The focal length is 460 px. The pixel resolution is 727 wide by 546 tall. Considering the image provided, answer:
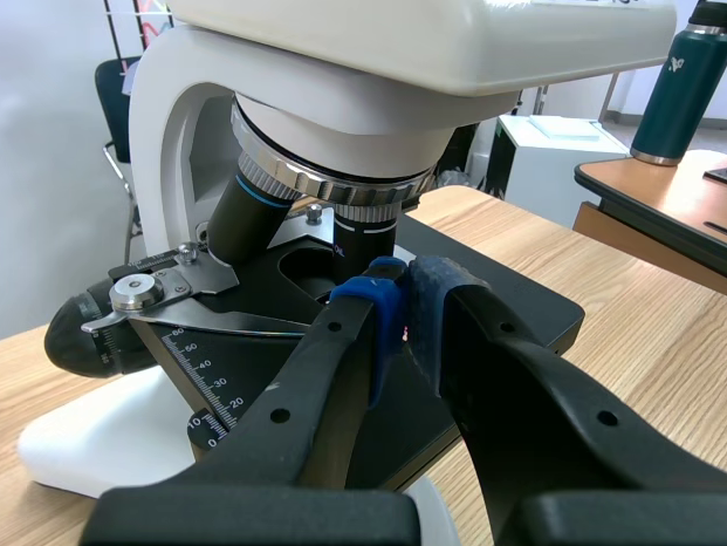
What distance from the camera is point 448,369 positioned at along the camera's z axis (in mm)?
113

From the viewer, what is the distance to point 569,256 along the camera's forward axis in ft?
1.950

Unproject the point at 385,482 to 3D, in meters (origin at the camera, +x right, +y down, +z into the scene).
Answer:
(0.006, 0.057, 0.125)

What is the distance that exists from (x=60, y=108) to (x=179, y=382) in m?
1.176

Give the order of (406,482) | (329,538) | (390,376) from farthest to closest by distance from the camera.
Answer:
(390,376) > (406,482) > (329,538)

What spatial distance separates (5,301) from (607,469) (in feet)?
4.586

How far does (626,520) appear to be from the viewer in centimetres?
4.4

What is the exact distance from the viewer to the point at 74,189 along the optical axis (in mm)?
1165

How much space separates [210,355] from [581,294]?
0.476m

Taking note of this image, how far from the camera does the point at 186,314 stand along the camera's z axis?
0.546 ft

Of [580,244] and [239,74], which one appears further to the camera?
[580,244]

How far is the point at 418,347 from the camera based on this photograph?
0.129 meters

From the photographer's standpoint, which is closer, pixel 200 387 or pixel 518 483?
pixel 518 483

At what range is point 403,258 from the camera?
20.7 centimetres

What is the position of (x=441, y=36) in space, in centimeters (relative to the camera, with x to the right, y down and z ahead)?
(1.2, -3.7, 7.3)

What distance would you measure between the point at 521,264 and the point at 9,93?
1.095 m

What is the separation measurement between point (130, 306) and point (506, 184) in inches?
67.93

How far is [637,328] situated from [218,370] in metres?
0.467

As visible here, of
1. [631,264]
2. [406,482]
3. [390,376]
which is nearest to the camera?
[406,482]

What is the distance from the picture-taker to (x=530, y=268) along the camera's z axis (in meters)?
0.560

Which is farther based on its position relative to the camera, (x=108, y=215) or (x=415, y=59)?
(x=108, y=215)

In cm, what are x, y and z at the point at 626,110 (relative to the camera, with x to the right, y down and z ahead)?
(156.9, -96.7, 272.1)

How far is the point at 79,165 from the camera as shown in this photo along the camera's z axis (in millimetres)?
1146
